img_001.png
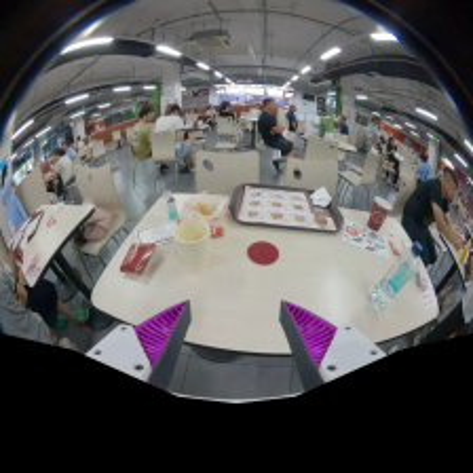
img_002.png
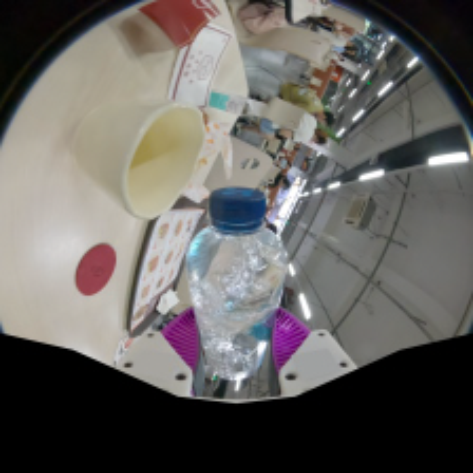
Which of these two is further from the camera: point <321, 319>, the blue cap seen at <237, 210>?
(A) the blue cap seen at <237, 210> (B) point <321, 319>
B
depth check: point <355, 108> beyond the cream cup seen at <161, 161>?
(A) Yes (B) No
A
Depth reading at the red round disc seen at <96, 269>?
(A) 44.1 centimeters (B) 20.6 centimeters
B
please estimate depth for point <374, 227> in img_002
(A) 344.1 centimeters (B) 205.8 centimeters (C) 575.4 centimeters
A
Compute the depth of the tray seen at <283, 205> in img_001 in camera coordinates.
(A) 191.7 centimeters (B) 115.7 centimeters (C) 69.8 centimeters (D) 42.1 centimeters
C
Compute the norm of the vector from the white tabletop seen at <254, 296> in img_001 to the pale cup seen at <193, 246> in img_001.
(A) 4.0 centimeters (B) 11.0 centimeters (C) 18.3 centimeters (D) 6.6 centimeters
C
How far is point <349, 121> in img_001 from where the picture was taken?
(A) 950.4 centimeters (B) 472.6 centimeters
B
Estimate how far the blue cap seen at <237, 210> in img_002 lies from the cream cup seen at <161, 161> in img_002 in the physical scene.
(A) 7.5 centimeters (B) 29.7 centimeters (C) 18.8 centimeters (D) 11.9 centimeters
D
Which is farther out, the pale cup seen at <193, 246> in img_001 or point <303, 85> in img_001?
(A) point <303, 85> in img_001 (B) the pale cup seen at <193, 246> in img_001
A
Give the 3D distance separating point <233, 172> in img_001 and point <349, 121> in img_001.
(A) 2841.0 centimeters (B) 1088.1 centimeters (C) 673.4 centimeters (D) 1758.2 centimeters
C
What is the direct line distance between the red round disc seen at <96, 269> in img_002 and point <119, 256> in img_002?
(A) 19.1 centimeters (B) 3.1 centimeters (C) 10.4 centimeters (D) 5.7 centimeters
D
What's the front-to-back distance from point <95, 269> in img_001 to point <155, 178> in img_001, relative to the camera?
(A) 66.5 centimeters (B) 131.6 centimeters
B
